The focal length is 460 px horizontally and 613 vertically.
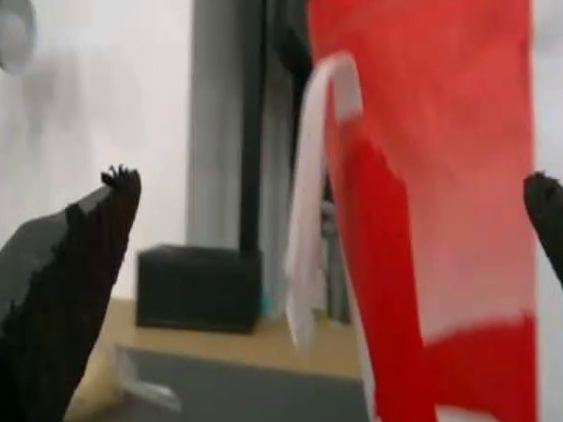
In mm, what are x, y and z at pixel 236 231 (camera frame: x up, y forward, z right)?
(-37, 1164, -114)

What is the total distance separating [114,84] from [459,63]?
91.1 cm

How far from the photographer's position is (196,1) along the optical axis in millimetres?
930

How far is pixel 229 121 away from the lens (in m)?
1.100

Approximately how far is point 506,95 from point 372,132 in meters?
0.054

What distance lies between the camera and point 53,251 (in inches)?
3.47

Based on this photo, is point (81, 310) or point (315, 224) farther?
point (315, 224)

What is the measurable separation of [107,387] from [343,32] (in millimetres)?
406

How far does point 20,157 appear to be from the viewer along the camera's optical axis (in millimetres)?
1018

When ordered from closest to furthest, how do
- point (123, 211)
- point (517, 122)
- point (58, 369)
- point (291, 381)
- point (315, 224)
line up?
point (58, 369), point (123, 211), point (517, 122), point (315, 224), point (291, 381)

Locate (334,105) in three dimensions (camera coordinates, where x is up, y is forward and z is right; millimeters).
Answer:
(37, 208, 24)

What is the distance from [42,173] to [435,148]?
1.014 m

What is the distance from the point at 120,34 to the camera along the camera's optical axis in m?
0.952

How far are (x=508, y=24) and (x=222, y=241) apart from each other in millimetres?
964

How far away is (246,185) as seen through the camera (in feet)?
3.359

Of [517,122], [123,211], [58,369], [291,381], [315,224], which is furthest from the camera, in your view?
[291,381]

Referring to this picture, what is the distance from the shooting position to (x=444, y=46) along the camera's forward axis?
168mm

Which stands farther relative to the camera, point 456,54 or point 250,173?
point 250,173

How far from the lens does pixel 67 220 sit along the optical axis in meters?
0.095

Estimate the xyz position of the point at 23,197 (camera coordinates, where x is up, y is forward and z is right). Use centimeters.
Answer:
(2.3, 101.7, -56.9)

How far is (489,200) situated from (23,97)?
1085mm

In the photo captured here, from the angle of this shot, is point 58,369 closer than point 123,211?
Yes

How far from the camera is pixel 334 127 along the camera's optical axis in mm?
209
